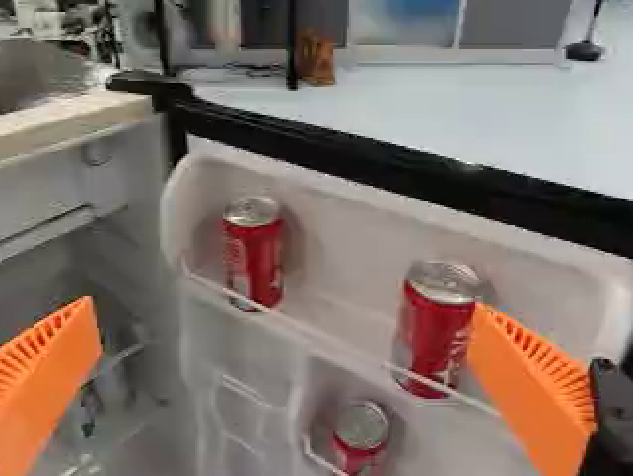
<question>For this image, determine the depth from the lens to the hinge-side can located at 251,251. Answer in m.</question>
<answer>0.423</answer>
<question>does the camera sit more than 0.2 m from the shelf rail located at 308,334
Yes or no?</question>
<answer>yes</answer>
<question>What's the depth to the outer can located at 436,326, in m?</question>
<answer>0.364</answer>
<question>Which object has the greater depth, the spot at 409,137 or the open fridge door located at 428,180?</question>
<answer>spot at 409,137</answer>
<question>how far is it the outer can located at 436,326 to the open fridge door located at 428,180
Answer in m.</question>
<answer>0.110</answer>
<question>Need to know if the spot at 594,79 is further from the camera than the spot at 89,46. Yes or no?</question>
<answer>yes</answer>
